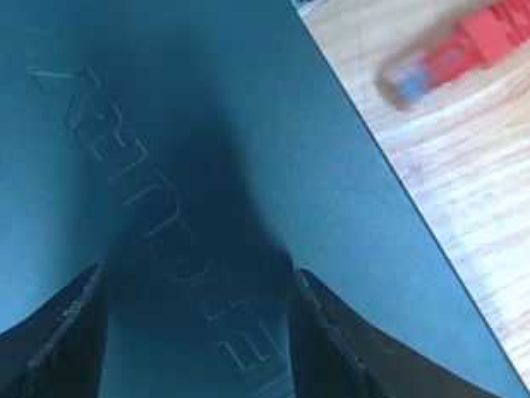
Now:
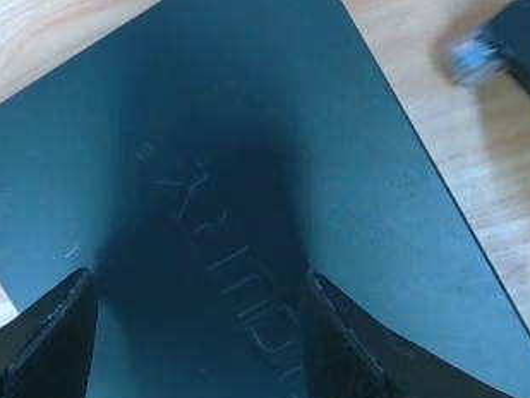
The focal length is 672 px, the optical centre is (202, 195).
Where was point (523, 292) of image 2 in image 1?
[423, 193]
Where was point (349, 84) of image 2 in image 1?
out of view
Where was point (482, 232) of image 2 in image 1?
[378, 135]
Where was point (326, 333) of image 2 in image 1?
on the gripper
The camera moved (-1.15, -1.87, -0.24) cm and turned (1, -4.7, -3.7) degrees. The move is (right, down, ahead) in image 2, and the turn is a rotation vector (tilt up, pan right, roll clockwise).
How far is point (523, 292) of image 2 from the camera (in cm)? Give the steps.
Match in image 1: (423, 193)
Lens distortion: small
Without the rotation = (423, 193) rotated by (-1, 4.7, 3.7) degrees = (485, 221)
Parallax in y = 221 − 292 = -71 px
Pixels from centre = 221 − 195 = 26 px
Depth = (focal length × move down − pixels from centre × move ahead) ÷ parallax = (672 × (-1.87) − 26 × (-0.24)) ÷ (-71) = (-1256.64 − (-6.24)) ÷ (-71) = -1250.4 ÷ (-71) = 17.6 cm
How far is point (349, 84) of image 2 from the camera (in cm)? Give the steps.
Match in image 1: out of view, so can't triangulate
Depth ≈ 14.5 cm
